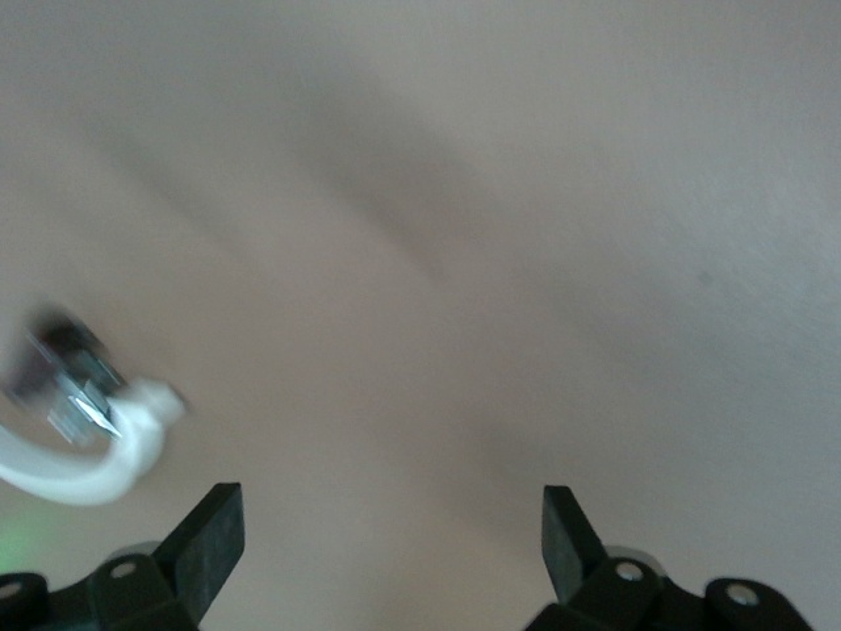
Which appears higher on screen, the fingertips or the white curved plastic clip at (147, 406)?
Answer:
In the picture, the white curved plastic clip at (147, 406) appears higher than the fingertips.
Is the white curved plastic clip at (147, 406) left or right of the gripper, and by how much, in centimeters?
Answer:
16 cm to the left, roughly.
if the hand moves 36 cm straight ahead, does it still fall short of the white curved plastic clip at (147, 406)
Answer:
no
